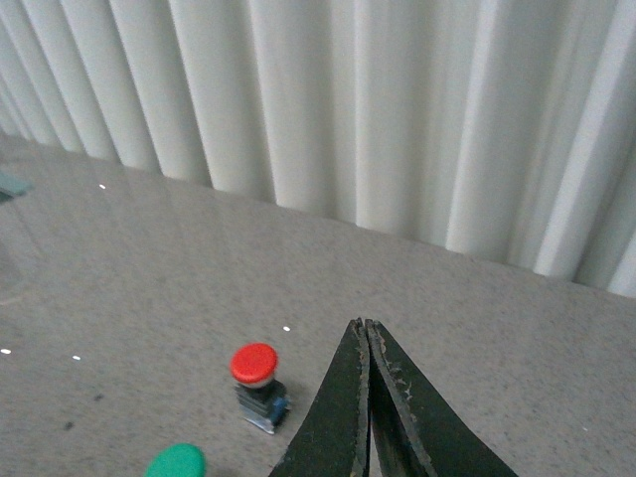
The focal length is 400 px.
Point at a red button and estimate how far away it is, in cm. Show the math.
Position in the image: (252, 365)
Edges: (230, 363), (276, 363)
Apparent size = 276 - 230 = 46 px
Real size ~ 3.7 cm
Distance from the camera = focal length * real size / apparent size = 400 * 3.7 / 46 = 32.2 cm
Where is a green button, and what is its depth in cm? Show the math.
Position in the image: (182, 459)
Edges: (154, 460), (204, 460)
Apparent size = 204 - 154 = 50 px
Real size ~ 3.2 cm
Distance from the camera = focal length * real size / apparent size = 400 * 3.2 / 50 = 25.6 cm
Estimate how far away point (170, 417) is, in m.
0.362
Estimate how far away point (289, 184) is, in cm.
65.3
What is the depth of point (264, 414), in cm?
32.4
